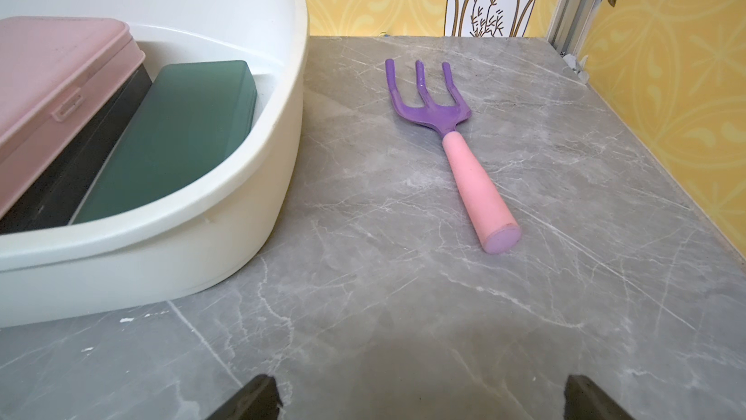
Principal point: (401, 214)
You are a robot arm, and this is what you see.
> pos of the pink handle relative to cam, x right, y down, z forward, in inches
(2.0, 0.3, 7.5)
